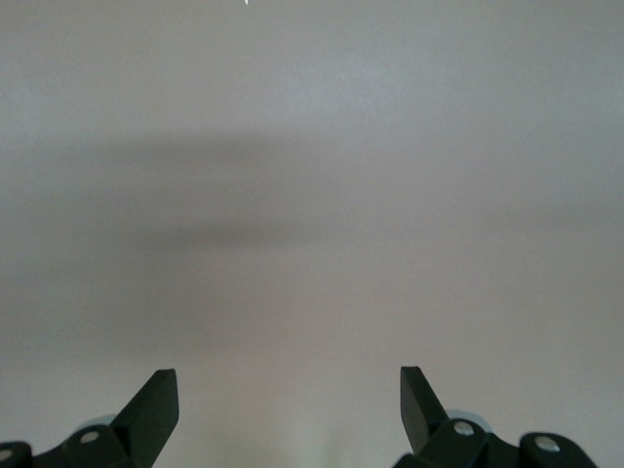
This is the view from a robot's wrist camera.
Operator: ok so pixel (539, 300) and pixel (167, 204), which one is further away from the camera in this shot
Robot: pixel (539, 300)
Operator: How far does pixel (514, 203) lie from the point of view of this shot? Measure in centimeters. Leave out the unit.
Robot: 51.8
Operator: Where along the depth axis is pixel (57, 214), counting from the camera? Measure in centimeters. Leave out the unit.
Robot: 47.3
Operator: i need the depth for pixel (407, 429)
Measure in centimeters. Leave out the unit.
Robot: 13.5
Operator: Is pixel (297, 160) nearer the camera than pixel (330, 426), or is it the reverse?
Robot: pixel (297, 160)
Operator: Please give distance of pixel (514, 203) from pixel (297, 160). Measure in centimeters. Leave out the unit.
Robot: 30.4
Operator: Straight-line distance, pixel (330, 426) to pixel (57, 214)? Measure in centimeters. Leave out the unit.
Robot: 50.6
